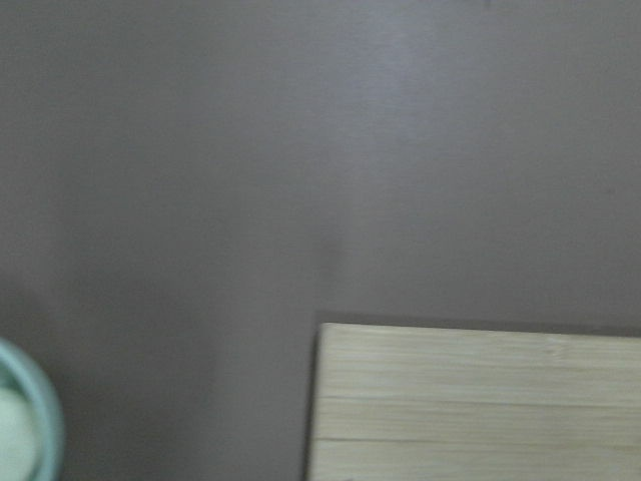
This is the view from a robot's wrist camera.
[INFO] range to the point at <135, 77>: 30.1 centimeters
[INFO] range the point at <72, 354> to the point at <166, 162>: 12.9 centimeters
[INFO] straight-line distance the point at <416, 130> to the point at <273, 46>: 11.2 centimeters
[INFO] lens-to-point at <122, 390> distance: 27.5 centimeters
[INFO] the point at <166, 162> z-depth: 29.6 centimeters
[INFO] the point at <273, 46> camera depth: 31.3 centimeters
[INFO] distance from camera to the point at <72, 354>: 27.5 centimeters
